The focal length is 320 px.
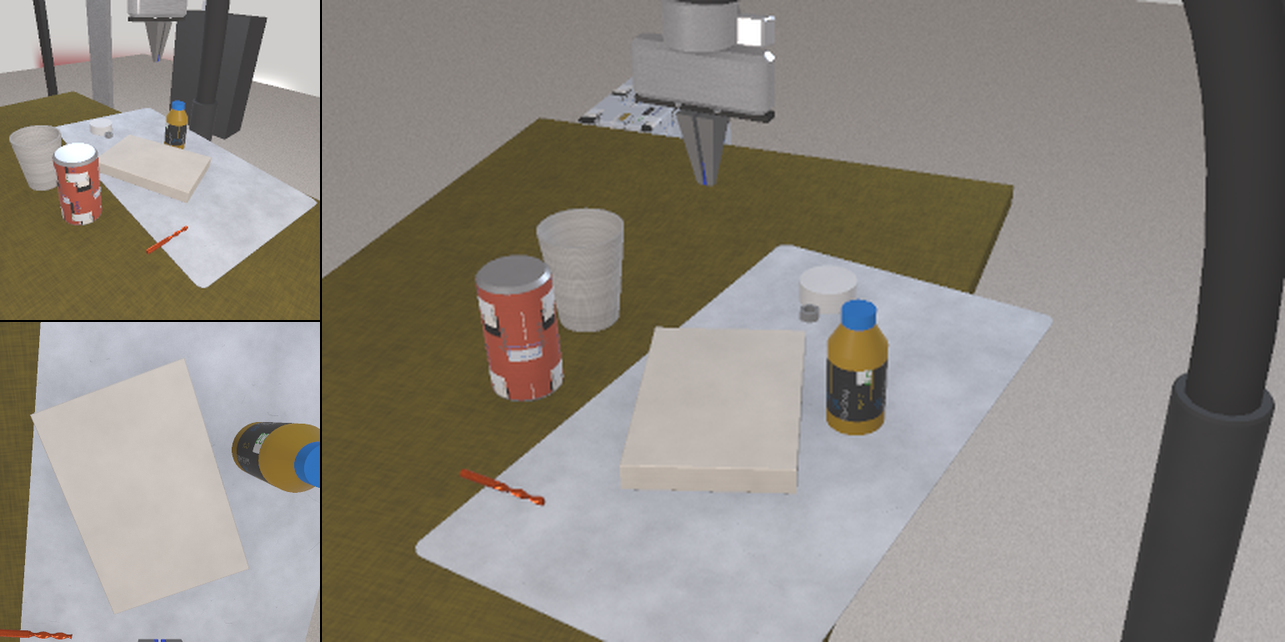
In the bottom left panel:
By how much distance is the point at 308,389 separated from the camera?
1.057ft

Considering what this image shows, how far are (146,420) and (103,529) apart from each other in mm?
112

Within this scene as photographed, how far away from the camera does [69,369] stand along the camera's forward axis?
29.7 cm

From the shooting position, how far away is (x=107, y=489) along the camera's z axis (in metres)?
0.298

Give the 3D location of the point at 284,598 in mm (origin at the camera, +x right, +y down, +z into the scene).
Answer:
(139, 131, 368)

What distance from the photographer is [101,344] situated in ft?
0.969

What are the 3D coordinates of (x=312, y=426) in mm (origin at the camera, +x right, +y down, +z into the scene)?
(113, -41, 245)

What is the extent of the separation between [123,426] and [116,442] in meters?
0.016

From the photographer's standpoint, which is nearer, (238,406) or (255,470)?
(255,470)

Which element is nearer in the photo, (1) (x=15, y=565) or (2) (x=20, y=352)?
(2) (x=20, y=352)

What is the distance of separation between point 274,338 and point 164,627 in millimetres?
322

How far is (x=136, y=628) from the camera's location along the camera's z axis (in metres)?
0.359

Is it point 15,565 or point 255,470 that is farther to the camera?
point 15,565

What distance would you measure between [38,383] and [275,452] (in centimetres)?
22.0

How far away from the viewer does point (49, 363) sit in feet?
0.966

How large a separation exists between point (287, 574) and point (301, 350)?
23.2 centimetres

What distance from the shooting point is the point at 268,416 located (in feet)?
1.063

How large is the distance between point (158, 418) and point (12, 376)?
0.145m

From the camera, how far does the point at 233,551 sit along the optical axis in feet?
1.057

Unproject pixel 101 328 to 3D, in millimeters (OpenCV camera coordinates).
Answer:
(-55, -143, 292)

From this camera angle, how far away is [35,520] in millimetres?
324
